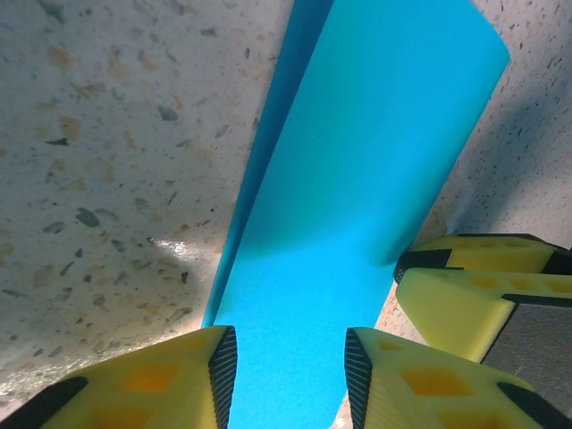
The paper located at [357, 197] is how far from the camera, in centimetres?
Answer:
The depth is 11.8 centimetres.
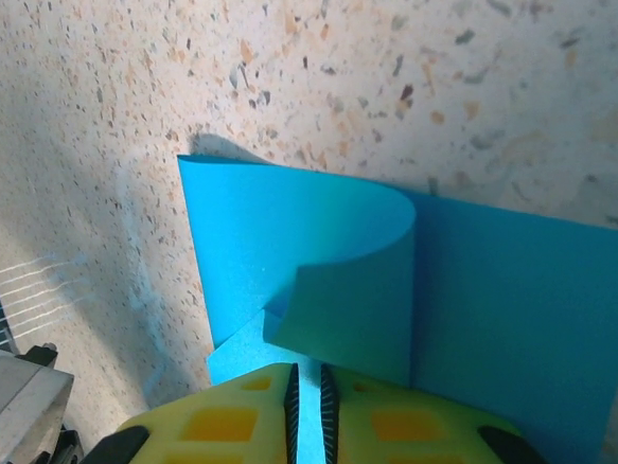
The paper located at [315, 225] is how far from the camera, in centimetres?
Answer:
The depth is 8.1 centimetres.
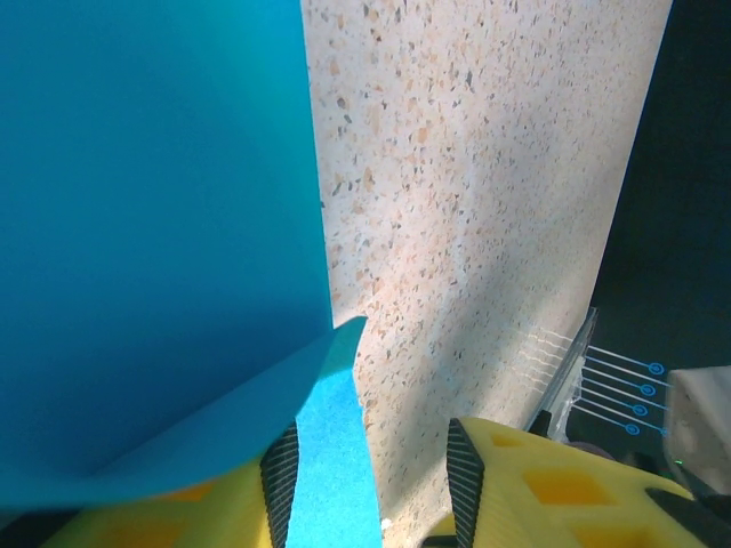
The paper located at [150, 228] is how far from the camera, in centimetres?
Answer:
The depth is 6.1 centimetres.
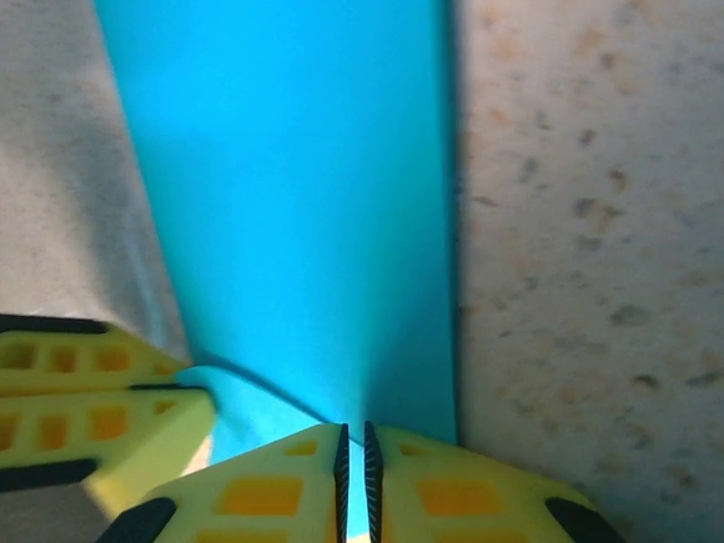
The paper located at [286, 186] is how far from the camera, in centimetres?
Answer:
The depth is 9.1 centimetres.
